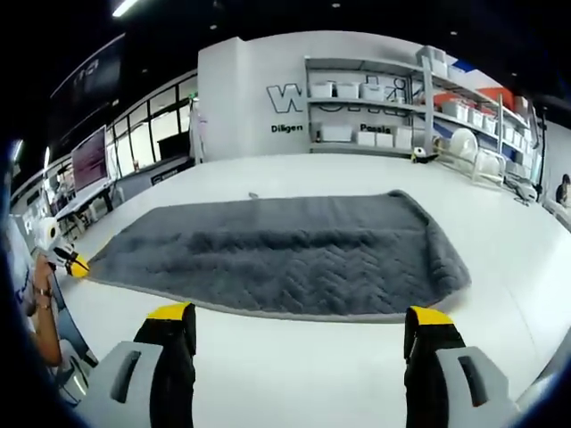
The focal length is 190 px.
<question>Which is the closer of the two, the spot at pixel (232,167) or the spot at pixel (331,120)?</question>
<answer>the spot at pixel (232,167)</answer>
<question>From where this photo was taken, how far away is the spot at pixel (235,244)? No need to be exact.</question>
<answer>0.3 m</answer>
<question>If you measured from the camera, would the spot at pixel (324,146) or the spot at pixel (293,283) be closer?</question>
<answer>the spot at pixel (293,283)</answer>
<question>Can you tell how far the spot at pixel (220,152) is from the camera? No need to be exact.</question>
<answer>2.6 m</answer>
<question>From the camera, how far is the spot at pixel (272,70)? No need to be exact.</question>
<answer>2.1 m</answer>
